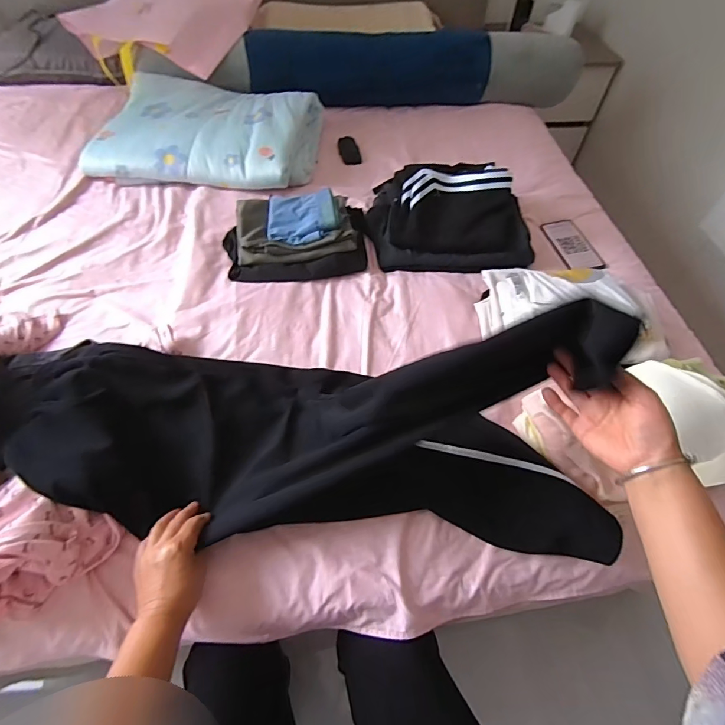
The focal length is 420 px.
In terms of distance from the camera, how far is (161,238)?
2.900 feet

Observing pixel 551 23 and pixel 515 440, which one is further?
pixel 551 23

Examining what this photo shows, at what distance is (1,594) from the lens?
478 millimetres

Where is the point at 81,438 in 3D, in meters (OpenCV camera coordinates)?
(-0.369, 0.100, 0.549)

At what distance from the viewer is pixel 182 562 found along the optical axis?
48.1 cm

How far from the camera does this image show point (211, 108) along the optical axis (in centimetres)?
106.0

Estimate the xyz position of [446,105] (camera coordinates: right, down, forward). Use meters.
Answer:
(0.255, -0.784, 1.275)

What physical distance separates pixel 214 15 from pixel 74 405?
112.8 centimetres

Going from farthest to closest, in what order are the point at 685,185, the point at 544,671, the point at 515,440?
the point at 685,185
the point at 544,671
the point at 515,440

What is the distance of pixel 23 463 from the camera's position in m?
0.530

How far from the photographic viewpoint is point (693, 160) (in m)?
1.448

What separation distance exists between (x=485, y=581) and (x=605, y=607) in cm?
64.9

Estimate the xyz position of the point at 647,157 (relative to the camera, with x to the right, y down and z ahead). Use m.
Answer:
(1.153, -0.828, 1.692)

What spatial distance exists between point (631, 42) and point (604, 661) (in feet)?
6.771

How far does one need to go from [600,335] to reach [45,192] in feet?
4.012

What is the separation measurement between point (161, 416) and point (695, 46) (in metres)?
1.985

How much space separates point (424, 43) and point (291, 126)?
0.517 metres

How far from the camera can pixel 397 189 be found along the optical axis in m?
0.913

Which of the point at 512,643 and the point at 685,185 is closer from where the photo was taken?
the point at 512,643

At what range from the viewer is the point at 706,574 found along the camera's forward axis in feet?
1.106

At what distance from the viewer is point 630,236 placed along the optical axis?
4.857 ft

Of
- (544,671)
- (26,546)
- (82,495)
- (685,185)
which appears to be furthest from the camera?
(685,185)

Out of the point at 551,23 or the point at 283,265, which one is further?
the point at 551,23
